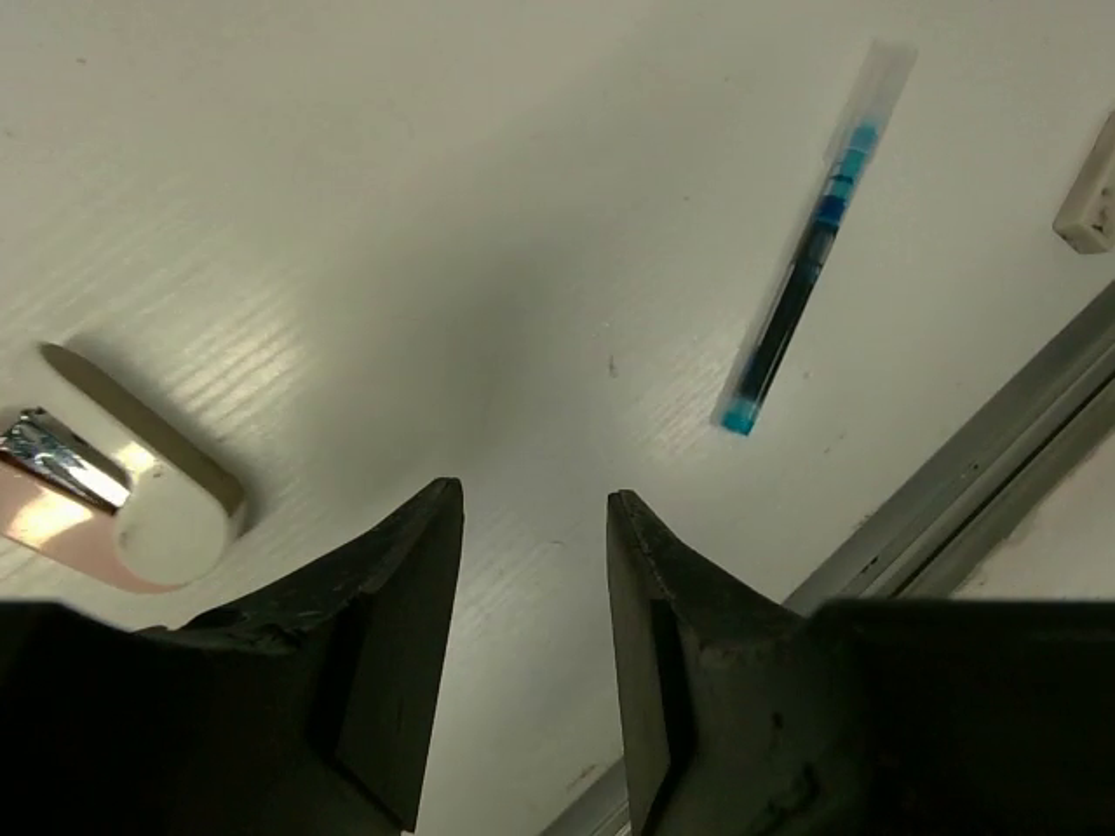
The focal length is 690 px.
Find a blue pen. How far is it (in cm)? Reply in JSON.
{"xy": [889, 65], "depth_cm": 23.4}
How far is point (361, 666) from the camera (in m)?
0.078
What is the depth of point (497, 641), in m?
0.218
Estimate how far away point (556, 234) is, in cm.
20.8
